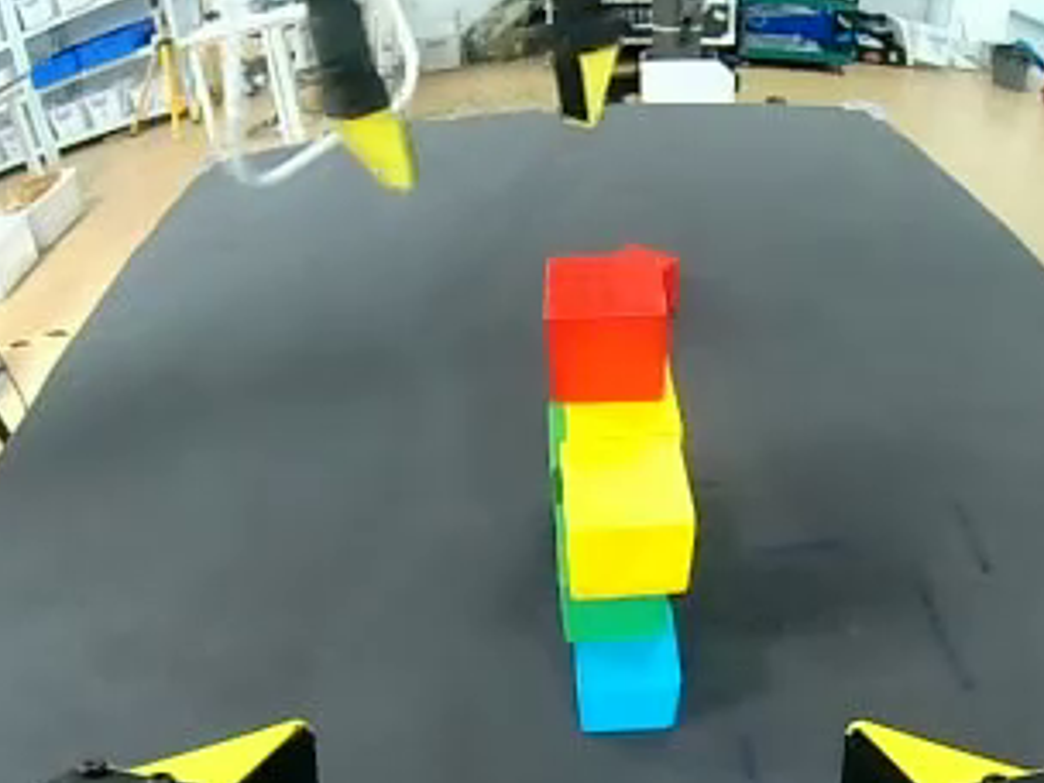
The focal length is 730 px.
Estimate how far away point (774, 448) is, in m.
0.31
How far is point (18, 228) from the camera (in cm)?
213.0
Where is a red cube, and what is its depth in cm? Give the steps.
Location: (602, 300)
Edges: (606, 255), (606, 400)
Span in pixels = 400 - 255 = 145 px
Actual span ≈ 3.9 cm
Distance = focal length × actual span / span in pixels = 730 × 3.9 / 145 = 19.6 cm
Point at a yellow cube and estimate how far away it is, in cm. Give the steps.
Location: (626, 489)
Edges: (624, 441), (634, 595)
Span in pixels = √((634 - 624)² + (595 - 441)²) = 154 px
Actual span ≈ 3.9 cm
Distance = focal length × actual span / span in pixels = 730 × 3.9 / 154 = 18.5 cm
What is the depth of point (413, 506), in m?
0.29
